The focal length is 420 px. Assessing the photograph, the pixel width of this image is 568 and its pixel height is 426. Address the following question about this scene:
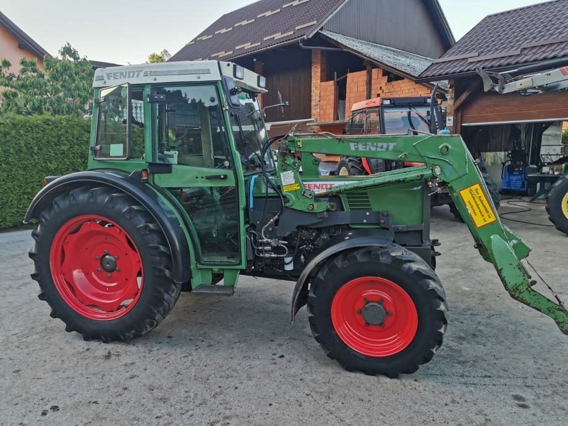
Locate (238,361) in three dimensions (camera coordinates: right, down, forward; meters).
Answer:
(-0.34, 1.09, 3.05)

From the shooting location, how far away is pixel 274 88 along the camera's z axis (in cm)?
1625

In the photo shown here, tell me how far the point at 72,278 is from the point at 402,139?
2.85 m

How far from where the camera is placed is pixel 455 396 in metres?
2.60

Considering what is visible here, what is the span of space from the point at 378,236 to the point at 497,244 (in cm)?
81

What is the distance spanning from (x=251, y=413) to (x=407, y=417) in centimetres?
91

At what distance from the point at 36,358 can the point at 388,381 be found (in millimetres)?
2563

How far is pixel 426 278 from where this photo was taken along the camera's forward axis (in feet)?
8.91

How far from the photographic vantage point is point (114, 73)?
3.30 m

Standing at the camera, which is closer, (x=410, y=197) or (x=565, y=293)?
(x=410, y=197)

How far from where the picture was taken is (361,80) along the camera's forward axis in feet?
41.7

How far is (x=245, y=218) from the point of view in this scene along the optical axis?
327 cm

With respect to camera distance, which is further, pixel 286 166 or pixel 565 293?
pixel 565 293

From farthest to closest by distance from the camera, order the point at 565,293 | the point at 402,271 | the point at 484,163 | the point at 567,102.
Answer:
1. the point at 484,163
2. the point at 567,102
3. the point at 565,293
4. the point at 402,271

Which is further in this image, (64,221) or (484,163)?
(484,163)

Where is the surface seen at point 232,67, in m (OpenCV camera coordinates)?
(-0.40, -1.12, 3.22)

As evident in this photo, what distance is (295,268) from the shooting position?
3385 millimetres

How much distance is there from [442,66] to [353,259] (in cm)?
844

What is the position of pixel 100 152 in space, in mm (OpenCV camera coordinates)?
(-1546, -513, 3510)

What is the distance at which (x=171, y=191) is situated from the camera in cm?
333

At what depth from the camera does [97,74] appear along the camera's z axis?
340 cm

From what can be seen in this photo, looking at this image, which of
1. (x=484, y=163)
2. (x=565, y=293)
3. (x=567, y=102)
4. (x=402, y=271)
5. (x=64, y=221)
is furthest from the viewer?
(x=484, y=163)

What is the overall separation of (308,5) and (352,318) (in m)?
15.4
